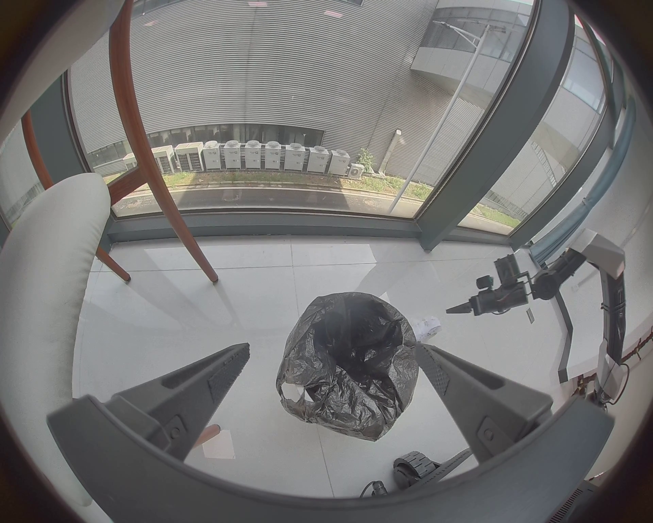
Estimate how far from the lens the surface at x=236, y=128 is. Answer: 14.8 in.
Estimate how far from the lens the surface at x=461, y=227 is. Answer: 39.9 in.
Estimate how far from the lens the surface at x=202, y=148 is. Answer: 15.3 in.
Estimate how far from the lens the surface at x=221, y=117 is. Answer: 13.3 in.
Estimate how far from the lens the surface at x=365, y=163 is. Answer: 21.7 in.
Estimate how far from the lens the surface at x=280, y=286 is. Answer: 21.3 in.
how far is it the surface at x=365, y=163 to the surface at x=236, y=128 Answer: 16.4 in.
